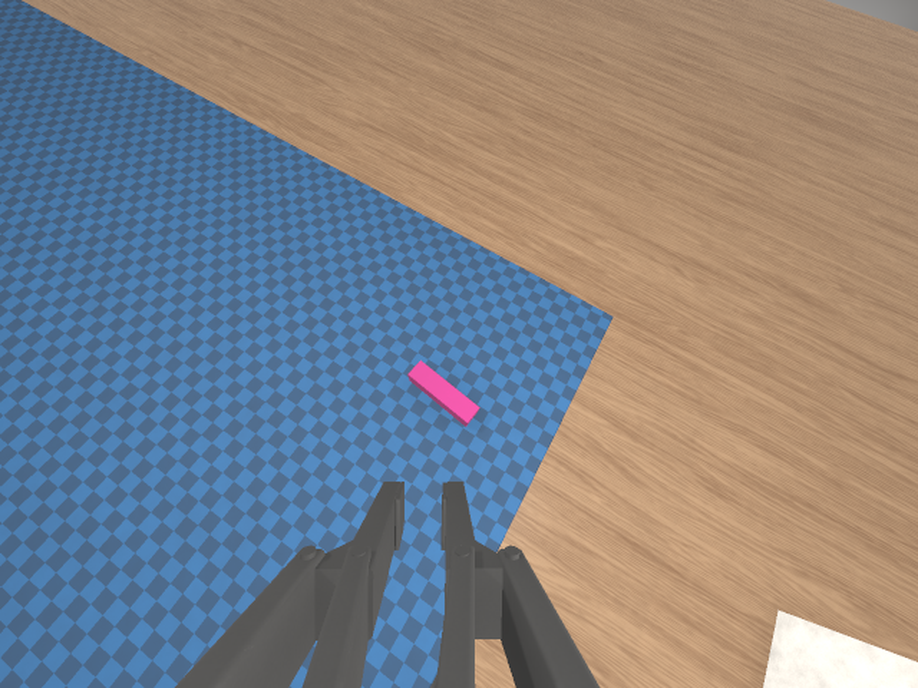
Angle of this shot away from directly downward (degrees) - 22 deg
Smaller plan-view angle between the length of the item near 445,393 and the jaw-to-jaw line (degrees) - 38 deg
